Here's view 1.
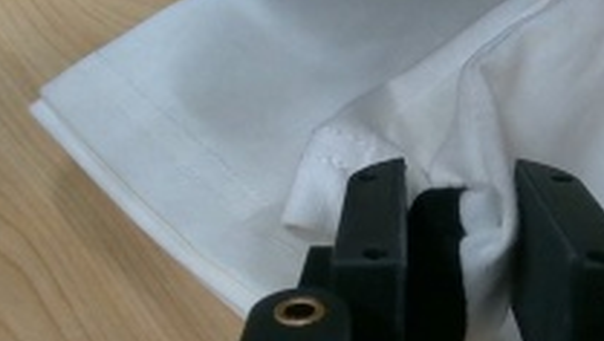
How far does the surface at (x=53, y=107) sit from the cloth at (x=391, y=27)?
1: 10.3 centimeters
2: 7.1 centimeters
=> 1
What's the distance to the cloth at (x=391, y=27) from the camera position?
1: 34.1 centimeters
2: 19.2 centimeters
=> 2
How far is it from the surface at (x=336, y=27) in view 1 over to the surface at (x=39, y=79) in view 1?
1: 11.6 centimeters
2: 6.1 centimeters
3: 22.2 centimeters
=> 1
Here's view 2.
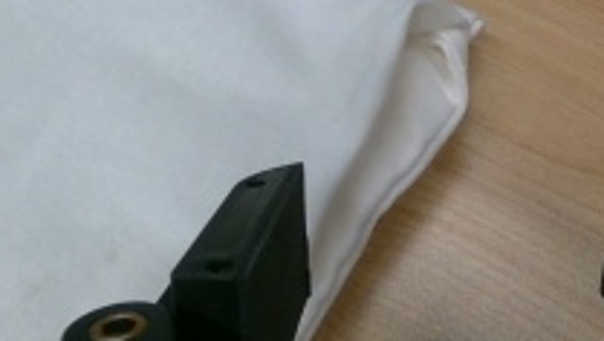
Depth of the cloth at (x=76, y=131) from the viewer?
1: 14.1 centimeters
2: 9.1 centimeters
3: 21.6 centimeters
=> 1
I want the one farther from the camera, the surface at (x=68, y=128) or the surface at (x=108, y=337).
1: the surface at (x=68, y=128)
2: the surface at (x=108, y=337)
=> 1
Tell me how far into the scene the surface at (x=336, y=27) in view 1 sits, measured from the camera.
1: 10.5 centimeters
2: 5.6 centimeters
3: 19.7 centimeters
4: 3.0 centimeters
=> 3
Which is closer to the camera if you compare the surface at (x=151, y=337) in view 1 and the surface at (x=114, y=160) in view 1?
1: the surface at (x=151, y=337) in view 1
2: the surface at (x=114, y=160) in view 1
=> 1
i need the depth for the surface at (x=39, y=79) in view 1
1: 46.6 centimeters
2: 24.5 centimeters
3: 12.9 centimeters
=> 2
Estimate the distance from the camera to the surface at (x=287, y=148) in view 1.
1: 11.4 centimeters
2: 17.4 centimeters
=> 2
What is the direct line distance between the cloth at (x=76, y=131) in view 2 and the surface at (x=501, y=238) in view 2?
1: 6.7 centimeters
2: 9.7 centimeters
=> 2
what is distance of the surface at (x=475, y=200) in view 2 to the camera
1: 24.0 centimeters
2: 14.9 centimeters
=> 2
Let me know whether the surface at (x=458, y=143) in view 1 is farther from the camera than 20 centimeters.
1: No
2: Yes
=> 1
